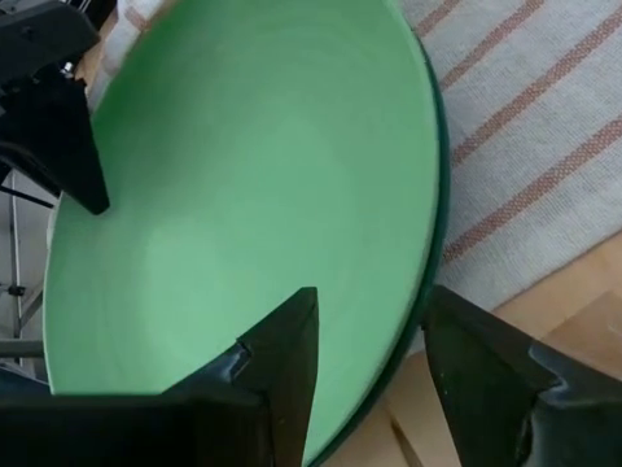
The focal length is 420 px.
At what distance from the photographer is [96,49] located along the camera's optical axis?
466mm

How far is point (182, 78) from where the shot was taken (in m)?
0.250

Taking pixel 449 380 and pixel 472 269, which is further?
pixel 472 269

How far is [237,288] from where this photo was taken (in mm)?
222

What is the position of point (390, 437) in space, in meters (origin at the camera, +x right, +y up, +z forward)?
(0.031, -0.079, 0.161)

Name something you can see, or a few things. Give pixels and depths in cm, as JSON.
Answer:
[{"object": "cloth", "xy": [572, 143], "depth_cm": 14.0}]

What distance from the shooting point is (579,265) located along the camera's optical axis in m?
0.133

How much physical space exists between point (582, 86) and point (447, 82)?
52 millimetres

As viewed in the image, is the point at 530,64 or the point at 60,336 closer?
the point at 530,64

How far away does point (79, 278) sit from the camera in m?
0.258

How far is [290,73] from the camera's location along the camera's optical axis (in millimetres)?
208

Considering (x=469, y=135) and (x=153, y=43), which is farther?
(x=153, y=43)

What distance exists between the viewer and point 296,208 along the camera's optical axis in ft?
0.672

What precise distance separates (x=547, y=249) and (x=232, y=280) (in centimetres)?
15.1

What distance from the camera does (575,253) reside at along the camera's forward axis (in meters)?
0.133

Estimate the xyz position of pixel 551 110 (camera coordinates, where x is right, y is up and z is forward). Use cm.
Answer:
(8.7, 4.5, 14.6)

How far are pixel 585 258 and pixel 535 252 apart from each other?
0.015 meters

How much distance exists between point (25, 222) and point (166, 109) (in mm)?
3132
